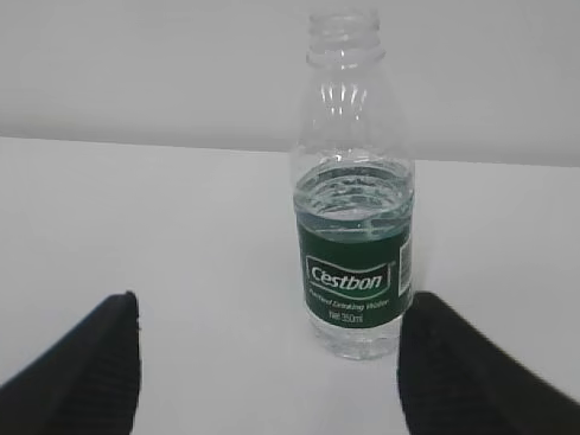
What's the camera's distance to the surface at (179, 275)? In meters, please.
0.388
In this picture, how far from the camera is the surface at (331, 343)? In meters, please.
0.312
Say the depth of the surface at (110, 237). In meters, please.
0.436
Which is the closer of the two, the surface at (223, 29) or the surface at (533, 27)?
surface at (533, 27)
How far away from the viewer does the surface at (274, 283) sit? In meters, please.
0.370
Could you estimate how far the surface at (405, 91) is from the camera? In meters, please.
0.476
Estimate the real-world distance between the surface at (405, 91) and the surface at (179, 275). In meters, please.
0.236
